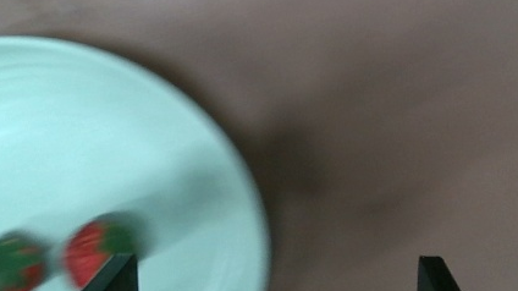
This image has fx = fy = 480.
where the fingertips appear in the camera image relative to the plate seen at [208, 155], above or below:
Below.
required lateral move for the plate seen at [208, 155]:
Left.
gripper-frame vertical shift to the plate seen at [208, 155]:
1.0 in up.
